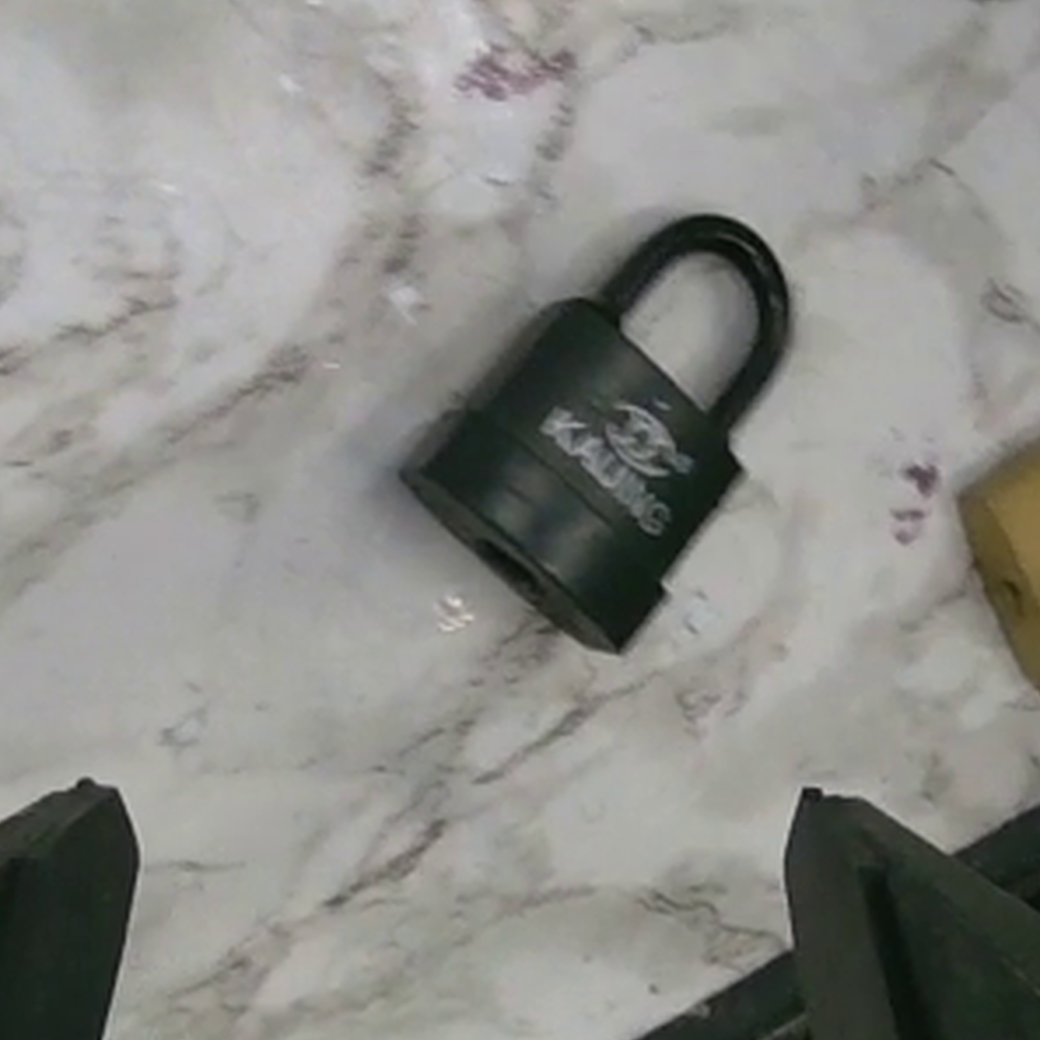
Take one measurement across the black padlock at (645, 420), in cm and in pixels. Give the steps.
Actual span ≈ 5.1 cm
Endpoints: (535, 322), (726, 492)
Apparent span = √((726 - 535)² + (492 - 322)²) = 256 px
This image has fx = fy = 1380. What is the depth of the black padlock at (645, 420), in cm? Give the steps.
Distance from the camera = focal length · actual span / apparent span = 1380 · 5.1 / 256 = 27.5 cm
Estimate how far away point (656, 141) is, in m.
0.29
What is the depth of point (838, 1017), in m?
0.13
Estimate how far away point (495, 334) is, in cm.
28.0
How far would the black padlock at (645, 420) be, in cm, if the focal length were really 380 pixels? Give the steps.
Distance from the camera = focal length · actual span / apparent span = 380 · 5.1 / 256 = 7.6 cm
